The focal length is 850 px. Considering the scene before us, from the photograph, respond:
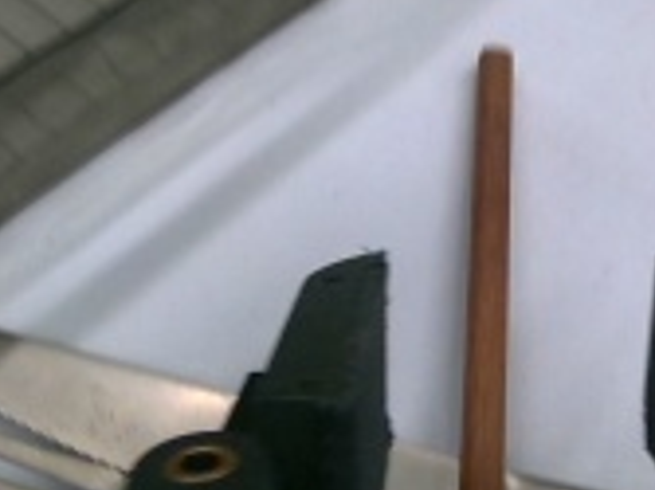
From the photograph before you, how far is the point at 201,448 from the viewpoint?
0.074m

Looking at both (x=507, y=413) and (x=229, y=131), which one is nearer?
(x=507, y=413)

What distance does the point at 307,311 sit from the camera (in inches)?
3.63

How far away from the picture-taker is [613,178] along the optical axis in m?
0.182

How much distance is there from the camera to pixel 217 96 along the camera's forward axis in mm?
201

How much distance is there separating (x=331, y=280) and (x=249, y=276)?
7.7 cm

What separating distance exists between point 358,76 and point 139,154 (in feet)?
0.174

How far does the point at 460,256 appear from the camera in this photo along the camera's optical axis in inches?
6.85

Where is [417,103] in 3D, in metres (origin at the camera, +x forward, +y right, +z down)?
(0.197, 0.021, -0.033)

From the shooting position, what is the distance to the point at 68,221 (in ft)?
0.605

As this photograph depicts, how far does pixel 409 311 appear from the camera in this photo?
168 mm

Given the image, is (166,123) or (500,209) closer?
(500,209)

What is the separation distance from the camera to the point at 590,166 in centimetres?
18.4

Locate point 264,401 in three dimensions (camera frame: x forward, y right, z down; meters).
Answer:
(0.076, -0.005, 0.014)

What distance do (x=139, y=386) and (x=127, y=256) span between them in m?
0.032

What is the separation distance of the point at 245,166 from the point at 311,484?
0.400 ft

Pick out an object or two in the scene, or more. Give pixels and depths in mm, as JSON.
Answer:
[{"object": "brown chopstick", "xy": [480, 311], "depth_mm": 158}, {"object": "knife", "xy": [68, 393], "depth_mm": 157}]
